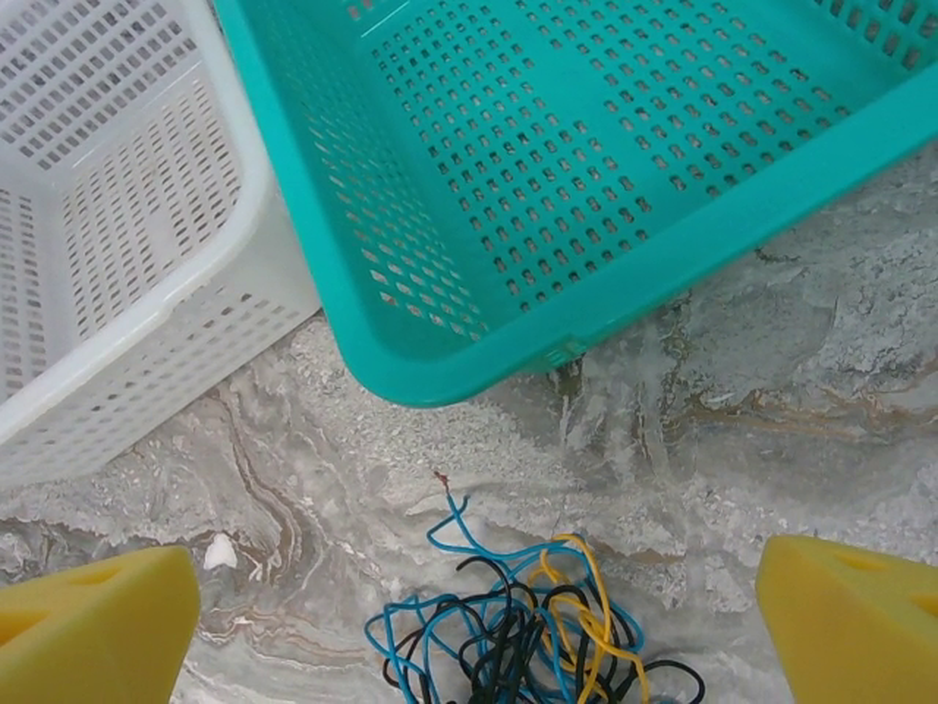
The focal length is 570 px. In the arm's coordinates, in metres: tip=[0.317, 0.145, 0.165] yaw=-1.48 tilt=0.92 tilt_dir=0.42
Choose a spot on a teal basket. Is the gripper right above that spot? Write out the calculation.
Teal basket: at (509, 175)
Going straight down, the gripper lands at: (627, 587)
Gap right in the picture ≈ -0.036 m
Gap up in the picture ≈ 0.204 m
Picture right, in the arm's axes = (cos(yaw), sin(yaw)) = (cos(-1.48), sin(-1.48)) = (0.091, -0.996)
Picture up, in the arm's axes = (-sin(yaw), cos(yaw)) = (0.996, 0.091)
Move = gap right * picture right + gap up * picture up = -0.036 * (0.091, -0.996) + 0.204 * (0.996, 0.091) = (0.200, 0.054) m
Goal = tip + move = (0.317, 0.145) + (0.200, 0.054) = (0.517, 0.199) m
Length of the move = sqrt(0.200^2 + 0.054^2) = 0.207 m
Lined up (within 0.02 m)? 0.207 >= 0.02, so no
